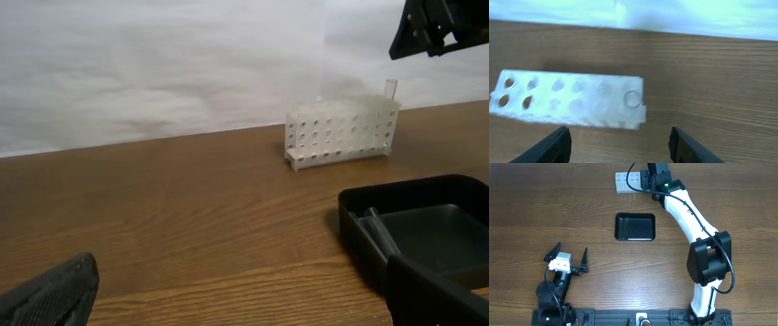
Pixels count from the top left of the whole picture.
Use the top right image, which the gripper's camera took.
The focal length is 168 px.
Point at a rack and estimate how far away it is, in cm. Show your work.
Pixel: (567, 96)
Edge pixels: (490, 94), (643, 103)
Size in the image = √((643 − 490)² + (103 − 94)²) = 153 px
Actual size ≈ 18.3 cm
Depth = focal length × actual size ÷ size in the image = 168 × 18.3 ÷ 153 = 20.1 cm
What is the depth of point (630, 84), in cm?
20.0
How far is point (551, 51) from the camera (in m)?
0.325
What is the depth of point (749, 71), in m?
0.303
